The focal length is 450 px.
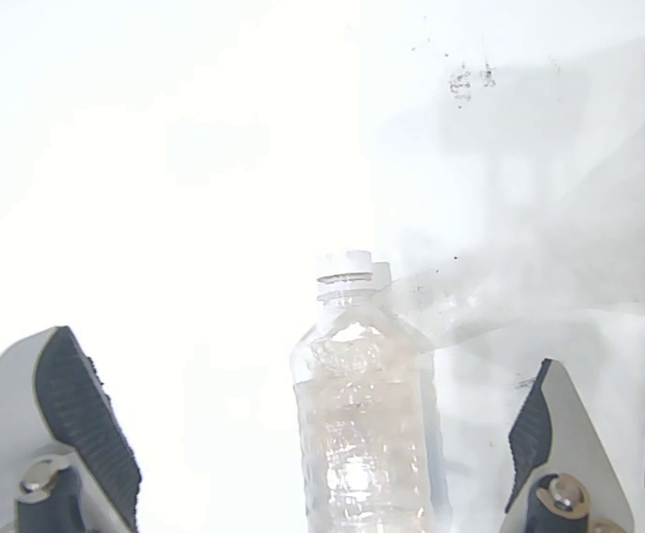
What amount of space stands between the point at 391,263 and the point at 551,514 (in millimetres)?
192

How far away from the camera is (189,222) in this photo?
0.295 m

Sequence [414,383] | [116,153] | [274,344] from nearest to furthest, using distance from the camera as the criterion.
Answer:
1. [414,383]
2. [274,344]
3. [116,153]

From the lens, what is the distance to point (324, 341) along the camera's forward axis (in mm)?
235

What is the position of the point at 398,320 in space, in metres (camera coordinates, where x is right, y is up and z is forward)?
(0.041, -0.029, 0.245)

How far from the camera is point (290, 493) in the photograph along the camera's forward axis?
261 millimetres

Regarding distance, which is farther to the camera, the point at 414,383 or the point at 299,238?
the point at 299,238

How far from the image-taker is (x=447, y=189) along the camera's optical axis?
0.259 meters

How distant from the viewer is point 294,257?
276 millimetres

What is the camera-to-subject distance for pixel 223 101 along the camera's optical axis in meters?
0.297

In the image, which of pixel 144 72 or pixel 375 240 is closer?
pixel 375 240

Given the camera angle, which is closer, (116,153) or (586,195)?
(586,195)

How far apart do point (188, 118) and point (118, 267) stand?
10.7cm

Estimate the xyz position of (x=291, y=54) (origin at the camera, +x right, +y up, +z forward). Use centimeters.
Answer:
(-1.8, 12.5, 28.8)

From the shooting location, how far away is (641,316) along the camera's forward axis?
230 millimetres

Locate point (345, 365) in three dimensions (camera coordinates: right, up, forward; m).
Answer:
(0.012, -0.050, 0.227)

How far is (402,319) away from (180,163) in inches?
6.77

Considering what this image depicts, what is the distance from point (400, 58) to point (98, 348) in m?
0.264

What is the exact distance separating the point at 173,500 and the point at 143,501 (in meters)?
0.023

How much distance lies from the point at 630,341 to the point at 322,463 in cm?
17.2

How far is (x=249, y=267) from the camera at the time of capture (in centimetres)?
28.2

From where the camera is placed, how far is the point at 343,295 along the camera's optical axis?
23.3cm

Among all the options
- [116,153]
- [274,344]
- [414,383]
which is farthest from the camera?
[116,153]
